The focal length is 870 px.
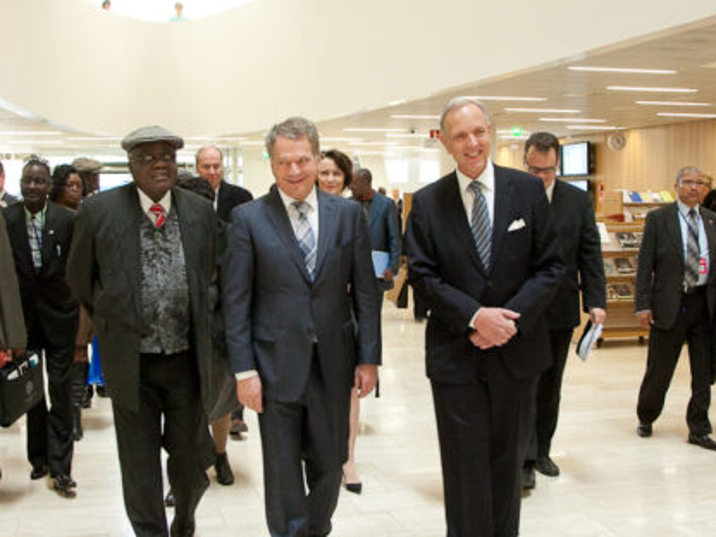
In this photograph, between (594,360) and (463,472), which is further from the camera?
(594,360)

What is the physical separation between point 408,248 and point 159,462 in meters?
1.40

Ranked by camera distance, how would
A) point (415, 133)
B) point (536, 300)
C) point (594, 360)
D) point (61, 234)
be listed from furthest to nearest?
point (415, 133) → point (594, 360) → point (61, 234) → point (536, 300)

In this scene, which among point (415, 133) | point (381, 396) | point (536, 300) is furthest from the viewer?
point (415, 133)

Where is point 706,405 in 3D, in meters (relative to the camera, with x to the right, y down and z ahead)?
(2.27, 0.89, 5.67)

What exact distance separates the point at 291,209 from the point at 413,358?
6005mm

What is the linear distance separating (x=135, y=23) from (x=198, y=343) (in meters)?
17.9

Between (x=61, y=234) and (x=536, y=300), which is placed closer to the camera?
(x=536, y=300)

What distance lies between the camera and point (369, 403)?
7.12 metres

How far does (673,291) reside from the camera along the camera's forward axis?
5.53 meters

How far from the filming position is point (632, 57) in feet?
28.5

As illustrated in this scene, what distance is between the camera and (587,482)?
4.99 metres

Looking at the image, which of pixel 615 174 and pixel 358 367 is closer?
pixel 358 367

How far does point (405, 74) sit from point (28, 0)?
564cm

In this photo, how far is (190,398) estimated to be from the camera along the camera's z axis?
3.73 metres

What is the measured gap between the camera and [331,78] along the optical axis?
50.3 feet

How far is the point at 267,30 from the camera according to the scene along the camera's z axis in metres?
17.9

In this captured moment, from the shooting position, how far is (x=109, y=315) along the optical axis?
3564 mm

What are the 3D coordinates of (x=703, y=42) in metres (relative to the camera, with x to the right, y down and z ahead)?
(3.15, -2.06, 7.74)

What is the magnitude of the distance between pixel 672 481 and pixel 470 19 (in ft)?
23.6

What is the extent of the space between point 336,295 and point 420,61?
946cm

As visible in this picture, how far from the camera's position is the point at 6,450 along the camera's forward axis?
5.93 m

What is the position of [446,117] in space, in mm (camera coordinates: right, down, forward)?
(333, -565, 3233)
